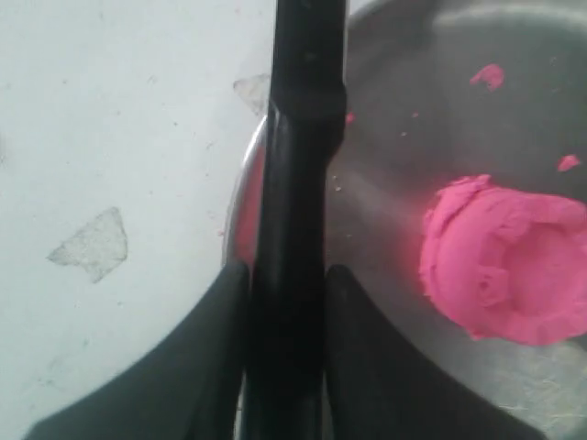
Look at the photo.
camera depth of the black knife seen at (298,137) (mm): 109
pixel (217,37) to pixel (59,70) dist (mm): 70
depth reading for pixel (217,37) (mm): 209
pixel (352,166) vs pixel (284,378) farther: pixel (352,166)
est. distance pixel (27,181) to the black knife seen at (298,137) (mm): 141
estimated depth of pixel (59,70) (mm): 197
